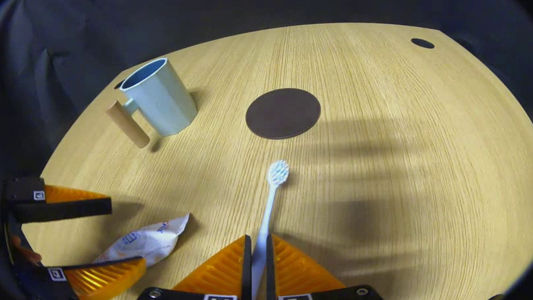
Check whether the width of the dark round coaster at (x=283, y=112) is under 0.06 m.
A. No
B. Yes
A
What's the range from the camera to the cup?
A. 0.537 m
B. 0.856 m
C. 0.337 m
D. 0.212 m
D
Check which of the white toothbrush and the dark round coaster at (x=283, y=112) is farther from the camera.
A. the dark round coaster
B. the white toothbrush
A
